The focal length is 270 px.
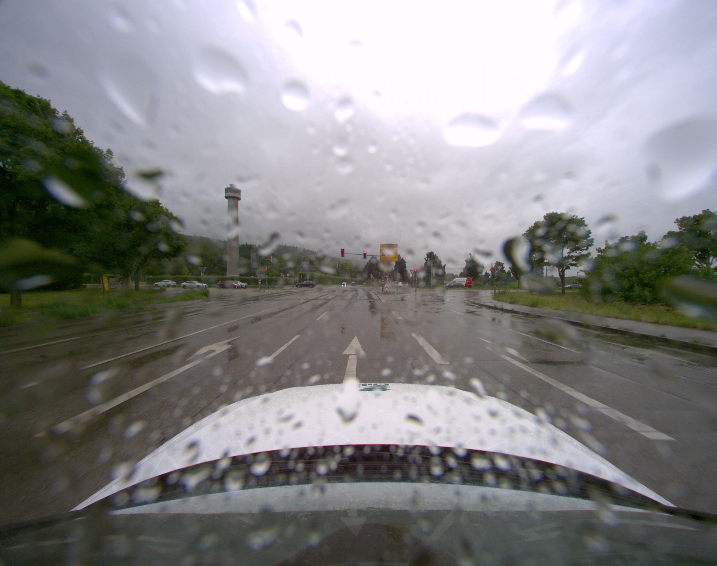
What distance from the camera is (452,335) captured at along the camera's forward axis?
7.64 m

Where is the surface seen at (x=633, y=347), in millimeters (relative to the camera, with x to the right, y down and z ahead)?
(6663, 1603, 6624)

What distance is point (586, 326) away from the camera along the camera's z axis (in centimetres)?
982

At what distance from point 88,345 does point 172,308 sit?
1101cm

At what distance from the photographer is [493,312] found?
1400 centimetres

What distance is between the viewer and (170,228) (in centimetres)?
3179

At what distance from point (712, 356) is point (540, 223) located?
29.0 metres

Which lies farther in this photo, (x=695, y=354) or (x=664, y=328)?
(x=664, y=328)

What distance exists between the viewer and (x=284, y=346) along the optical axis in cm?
641

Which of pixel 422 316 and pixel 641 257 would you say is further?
pixel 641 257

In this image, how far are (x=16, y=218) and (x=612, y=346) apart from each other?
2809cm

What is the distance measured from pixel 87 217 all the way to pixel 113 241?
8052 millimetres

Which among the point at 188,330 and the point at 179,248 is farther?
the point at 179,248

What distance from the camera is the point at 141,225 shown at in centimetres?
2176

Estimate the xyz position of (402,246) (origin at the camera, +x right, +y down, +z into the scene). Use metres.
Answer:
(5.84, -5.15, 39.69)

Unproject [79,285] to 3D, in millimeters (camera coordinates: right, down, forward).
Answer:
(-41997, 531, 39727)

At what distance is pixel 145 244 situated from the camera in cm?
2337

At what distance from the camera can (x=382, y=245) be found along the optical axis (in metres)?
40.3

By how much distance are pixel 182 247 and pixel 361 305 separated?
26146mm

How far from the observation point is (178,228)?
114 feet

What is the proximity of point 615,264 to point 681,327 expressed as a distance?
17832 mm

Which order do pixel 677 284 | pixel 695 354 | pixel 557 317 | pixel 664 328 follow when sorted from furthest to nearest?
pixel 677 284 → pixel 557 317 → pixel 664 328 → pixel 695 354

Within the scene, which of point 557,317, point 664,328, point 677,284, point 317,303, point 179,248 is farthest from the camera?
point 179,248
